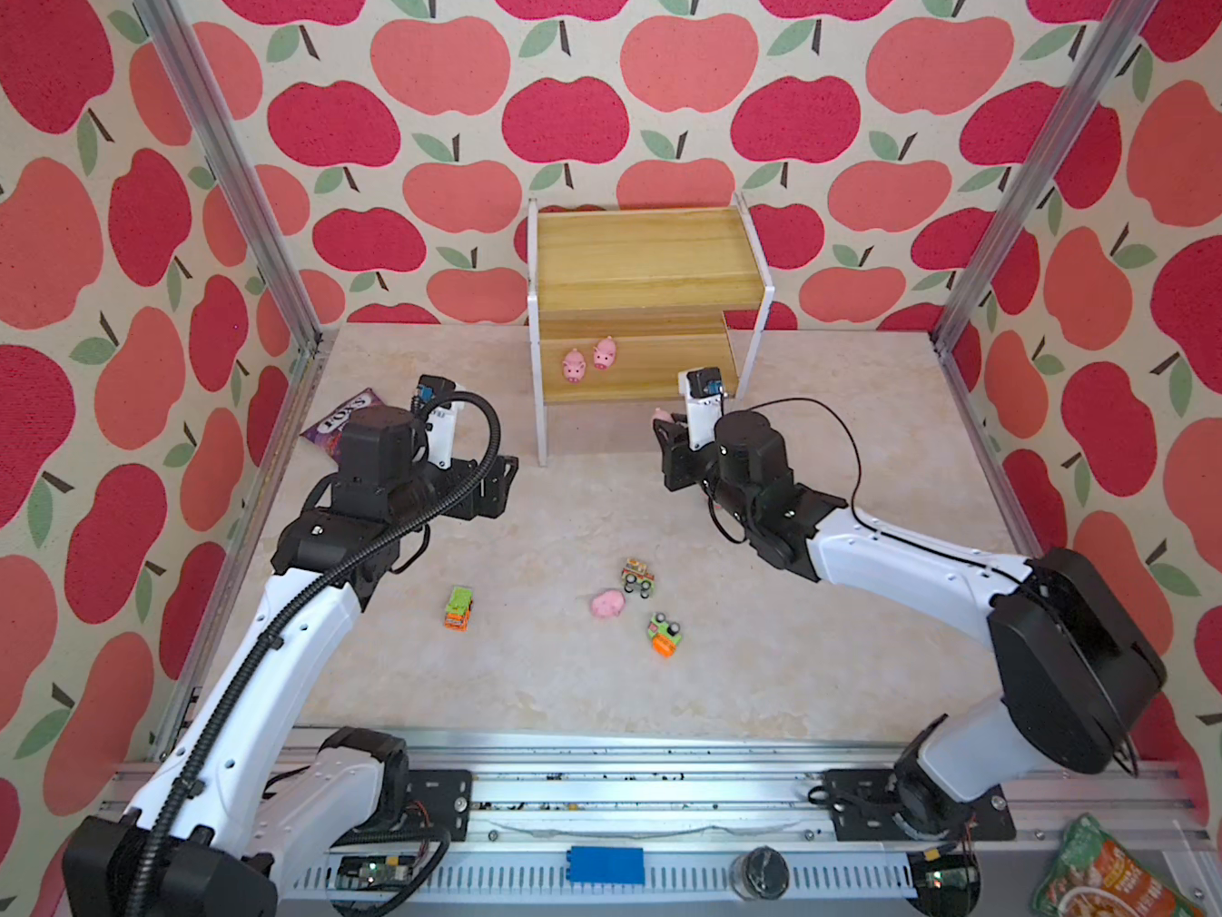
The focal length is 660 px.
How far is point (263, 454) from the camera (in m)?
1.13
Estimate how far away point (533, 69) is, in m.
0.92
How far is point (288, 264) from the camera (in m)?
1.14
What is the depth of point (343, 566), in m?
0.52
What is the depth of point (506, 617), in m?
0.90
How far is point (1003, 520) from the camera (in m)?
1.00
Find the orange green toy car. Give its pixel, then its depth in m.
(458, 612), 0.875 m
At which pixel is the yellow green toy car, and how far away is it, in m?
(636, 576), 0.903 m
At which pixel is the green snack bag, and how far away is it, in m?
(1095, 874), 0.700 m
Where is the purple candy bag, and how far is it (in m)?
(327, 431), 1.062 m
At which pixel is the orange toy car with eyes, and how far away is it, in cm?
(665, 635), 85.9 cm
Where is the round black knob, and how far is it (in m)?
(761, 873), 0.628 m
